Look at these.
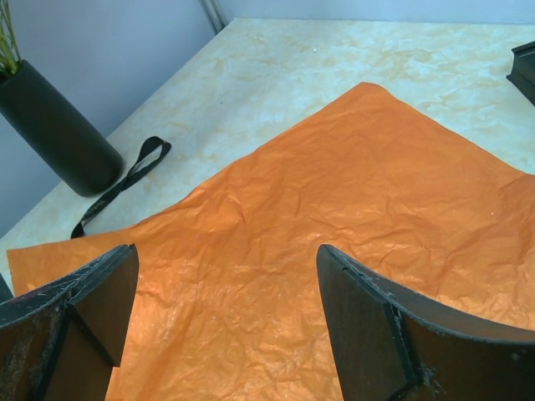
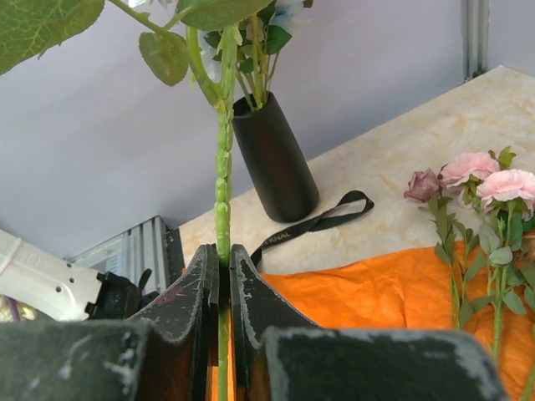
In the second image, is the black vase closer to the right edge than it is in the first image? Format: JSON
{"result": "yes"}

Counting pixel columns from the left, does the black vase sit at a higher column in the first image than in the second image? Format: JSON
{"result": "no"}

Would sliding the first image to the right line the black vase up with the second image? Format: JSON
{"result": "yes"}

